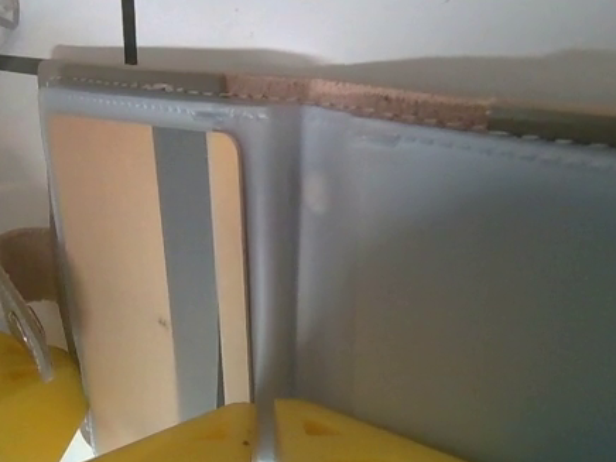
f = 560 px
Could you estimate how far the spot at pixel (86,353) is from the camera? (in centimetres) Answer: The spot at pixel (86,353) is at a depth of 13 cm.
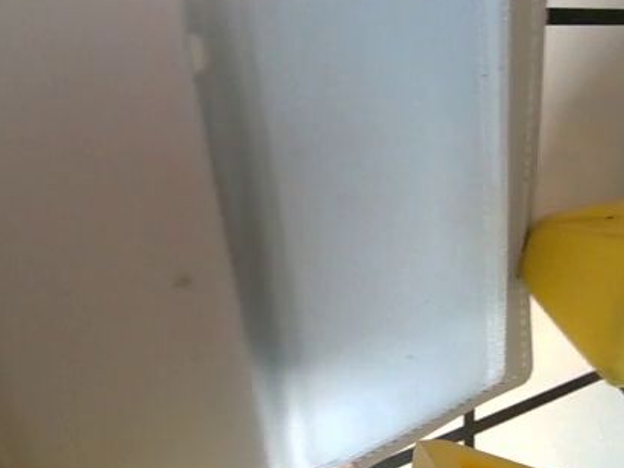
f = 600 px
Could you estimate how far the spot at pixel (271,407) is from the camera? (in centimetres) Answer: The spot at pixel (271,407) is at a depth of 11 cm.
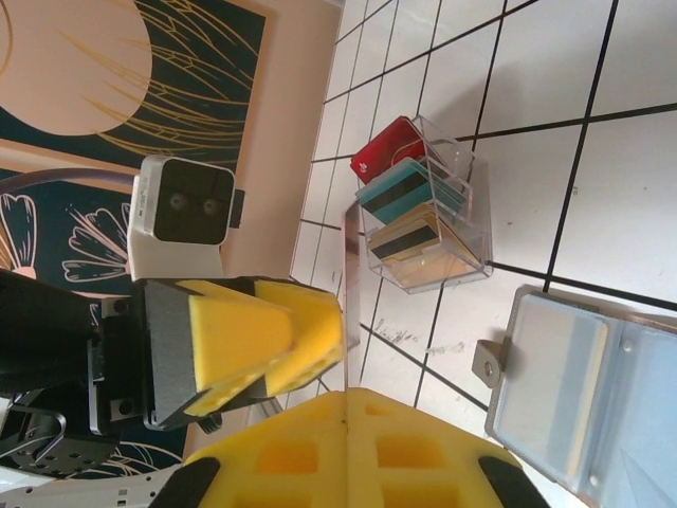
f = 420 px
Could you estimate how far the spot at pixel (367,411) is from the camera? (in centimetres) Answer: The spot at pixel (367,411) is at a depth of 8 cm.
